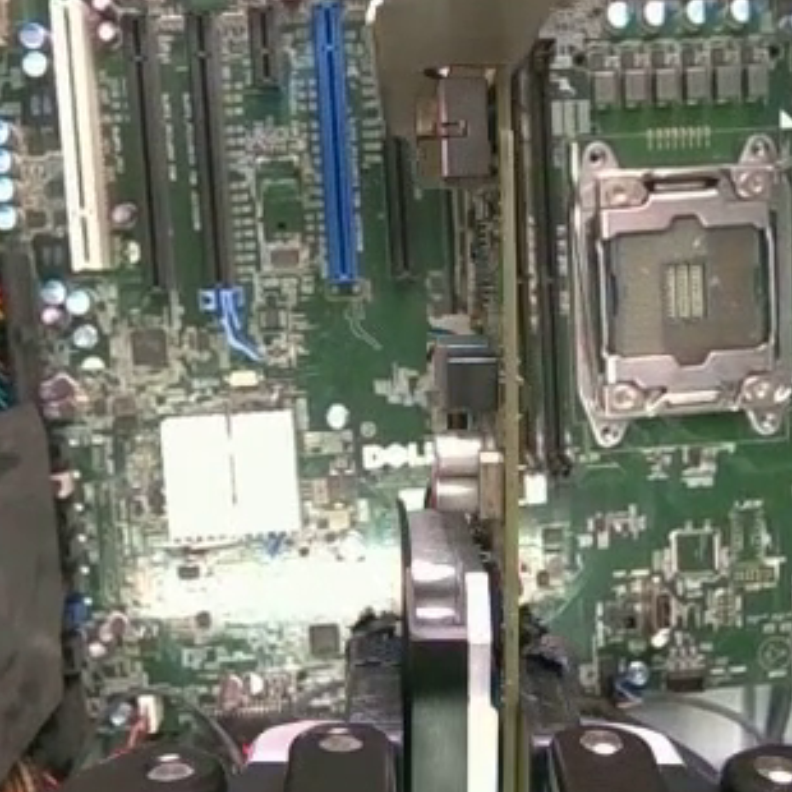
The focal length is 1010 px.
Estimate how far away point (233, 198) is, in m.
0.335
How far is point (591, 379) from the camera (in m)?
0.343
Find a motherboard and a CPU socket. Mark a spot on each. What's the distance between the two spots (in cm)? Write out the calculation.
Motherboard: pixel (249, 269), depth: about 33.7 cm
CPU socket: pixel (680, 249), depth: about 34.0 cm
Gap in the image plane: about 14.6 cm
Depth gap = 34.0 - 33.7 = 0.3 cm
Distance = sqrt(gap in the image plane^2 + depth gap^2) = sqrt(14.6^2 + 0.3^2) = 14.6 cm
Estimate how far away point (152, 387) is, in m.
0.339
